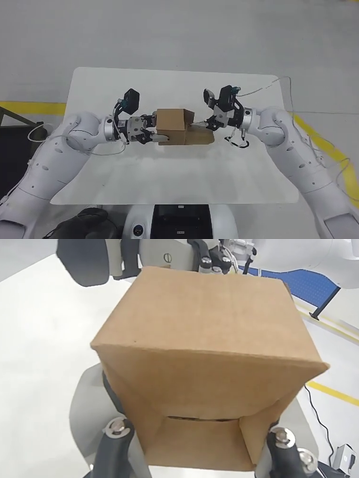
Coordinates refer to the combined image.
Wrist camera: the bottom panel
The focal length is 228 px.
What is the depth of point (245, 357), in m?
0.074
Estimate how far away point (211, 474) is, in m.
0.350
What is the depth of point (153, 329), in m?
0.077
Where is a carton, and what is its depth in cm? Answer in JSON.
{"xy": [205, 324], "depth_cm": 8.2}
